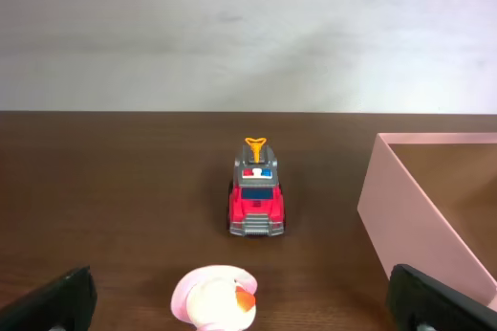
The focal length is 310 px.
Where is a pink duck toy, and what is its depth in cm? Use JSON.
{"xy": [214, 299], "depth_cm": 22.9}
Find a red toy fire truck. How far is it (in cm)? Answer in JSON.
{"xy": [256, 210], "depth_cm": 32.4}
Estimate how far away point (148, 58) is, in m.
0.579
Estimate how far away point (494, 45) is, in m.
0.545
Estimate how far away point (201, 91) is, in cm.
61.1
